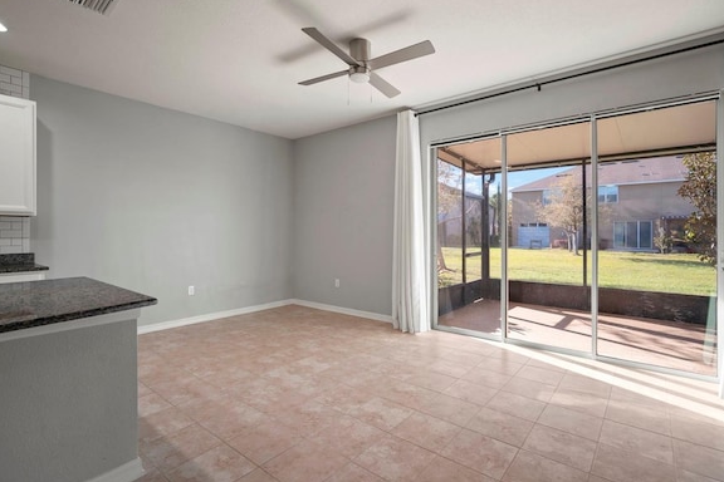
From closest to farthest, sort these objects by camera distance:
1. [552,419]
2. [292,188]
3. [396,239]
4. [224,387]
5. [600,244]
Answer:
[552,419], [224,387], [600,244], [396,239], [292,188]

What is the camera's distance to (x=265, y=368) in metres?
3.27

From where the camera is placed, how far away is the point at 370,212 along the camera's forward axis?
16.8ft

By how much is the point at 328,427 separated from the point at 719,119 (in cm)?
393

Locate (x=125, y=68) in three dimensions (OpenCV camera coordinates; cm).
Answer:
(-231, -170, 340)

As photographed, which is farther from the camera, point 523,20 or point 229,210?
point 229,210

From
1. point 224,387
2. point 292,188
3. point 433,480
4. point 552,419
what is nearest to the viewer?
point 433,480

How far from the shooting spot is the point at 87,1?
7.84 feet

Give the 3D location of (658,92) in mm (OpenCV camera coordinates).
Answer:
(2656, -1339, 3001)

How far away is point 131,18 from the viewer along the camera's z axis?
8.48 feet

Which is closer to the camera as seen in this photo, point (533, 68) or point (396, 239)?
point (533, 68)

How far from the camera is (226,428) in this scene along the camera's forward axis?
228cm

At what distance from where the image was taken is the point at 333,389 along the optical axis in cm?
283

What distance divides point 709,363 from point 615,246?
4.02 feet

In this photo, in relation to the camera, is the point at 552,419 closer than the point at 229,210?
Yes

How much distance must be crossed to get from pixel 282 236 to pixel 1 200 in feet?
11.1

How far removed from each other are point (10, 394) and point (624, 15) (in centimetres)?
420

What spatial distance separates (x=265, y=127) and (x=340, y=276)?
2.60m

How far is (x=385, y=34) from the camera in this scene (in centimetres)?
274

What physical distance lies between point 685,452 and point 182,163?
5580 millimetres

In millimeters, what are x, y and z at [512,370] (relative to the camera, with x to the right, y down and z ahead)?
(1392, 1198, 3201)

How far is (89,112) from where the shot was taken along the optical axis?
3.94 m

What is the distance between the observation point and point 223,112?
185 inches
